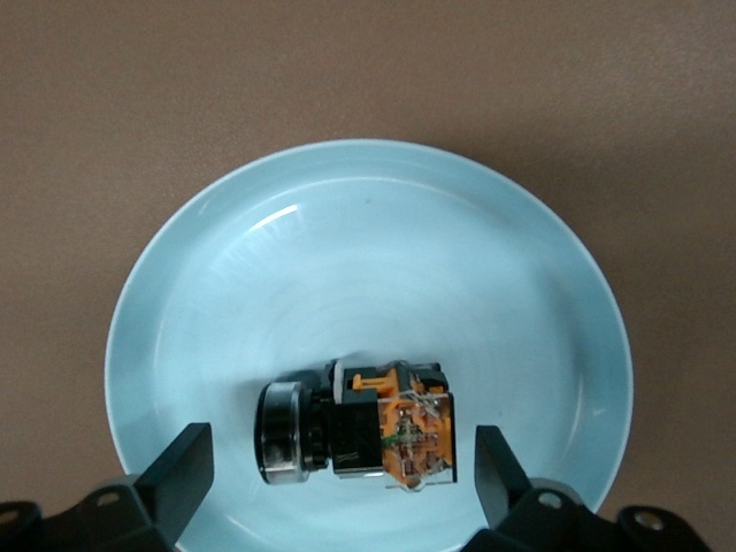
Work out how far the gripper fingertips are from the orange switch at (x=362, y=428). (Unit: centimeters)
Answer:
Roughly 2.5cm
